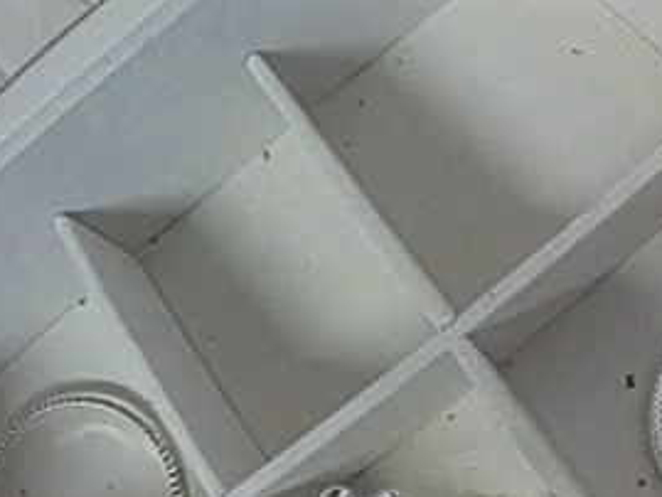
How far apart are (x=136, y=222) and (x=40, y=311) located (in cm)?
3.6

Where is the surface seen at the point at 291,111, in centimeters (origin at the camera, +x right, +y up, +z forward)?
(-0.9, 3.0, 18.2)

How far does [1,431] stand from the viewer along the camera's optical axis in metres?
0.215

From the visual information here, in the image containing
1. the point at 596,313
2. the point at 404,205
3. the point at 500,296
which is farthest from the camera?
the point at 404,205

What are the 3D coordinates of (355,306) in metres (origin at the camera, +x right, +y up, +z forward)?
(0.006, -0.013, 0.196)

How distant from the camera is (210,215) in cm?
21.6

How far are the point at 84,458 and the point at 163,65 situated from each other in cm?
10.1

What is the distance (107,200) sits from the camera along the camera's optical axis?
19.9cm

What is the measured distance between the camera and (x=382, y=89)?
8.34 inches

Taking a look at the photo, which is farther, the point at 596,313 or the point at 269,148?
the point at 269,148

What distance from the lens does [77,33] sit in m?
0.180

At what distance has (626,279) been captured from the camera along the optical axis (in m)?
0.177

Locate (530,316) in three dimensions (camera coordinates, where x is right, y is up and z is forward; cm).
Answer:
(4.0, -1.4, 16.8)

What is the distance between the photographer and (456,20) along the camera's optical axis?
21.2 centimetres

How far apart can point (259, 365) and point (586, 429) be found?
77 mm

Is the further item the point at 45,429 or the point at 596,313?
the point at 45,429

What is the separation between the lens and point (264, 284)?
0.673 feet

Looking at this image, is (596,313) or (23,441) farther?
(23,441)

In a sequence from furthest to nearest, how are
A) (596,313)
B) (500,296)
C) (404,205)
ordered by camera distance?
1. (404,205)
2. (596,313)
3. (500,296)

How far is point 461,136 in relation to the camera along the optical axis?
0.661 ft

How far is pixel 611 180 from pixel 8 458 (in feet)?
0.554

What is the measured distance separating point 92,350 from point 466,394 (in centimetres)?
9.8

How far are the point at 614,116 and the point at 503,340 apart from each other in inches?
2.47
